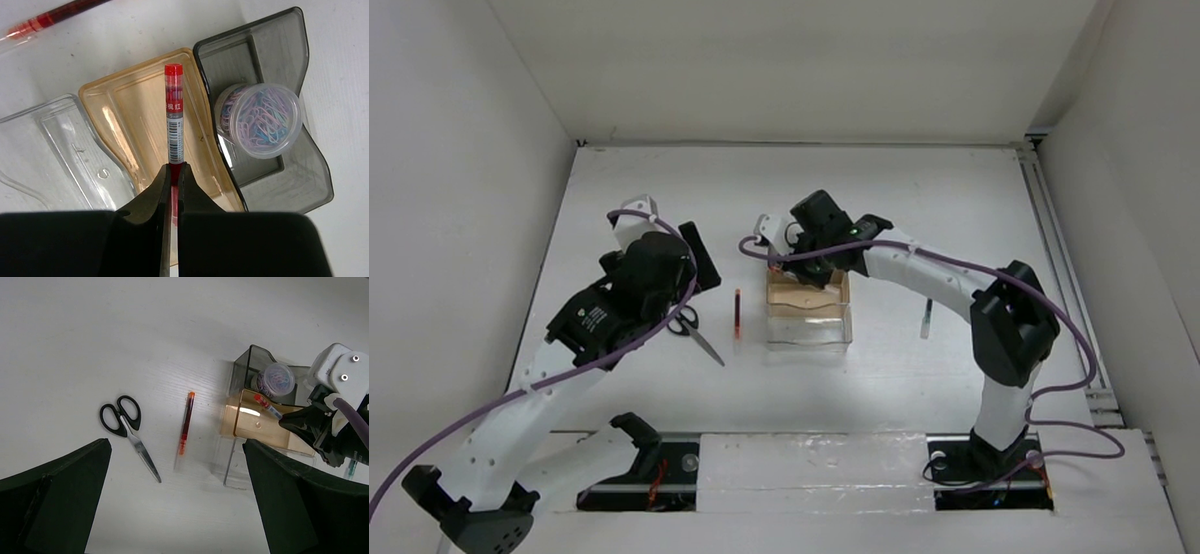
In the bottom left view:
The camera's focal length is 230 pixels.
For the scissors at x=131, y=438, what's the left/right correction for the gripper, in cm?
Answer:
Maybe 8.3 centimetres left.
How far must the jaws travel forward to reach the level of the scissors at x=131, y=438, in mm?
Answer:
Something like 127 millimetres.
